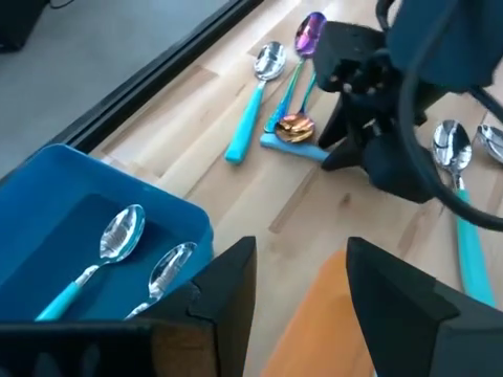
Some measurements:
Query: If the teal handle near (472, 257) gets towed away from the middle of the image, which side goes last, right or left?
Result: left
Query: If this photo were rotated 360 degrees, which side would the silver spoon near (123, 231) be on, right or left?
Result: left
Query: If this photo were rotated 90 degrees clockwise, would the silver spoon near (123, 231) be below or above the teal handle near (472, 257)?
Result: above
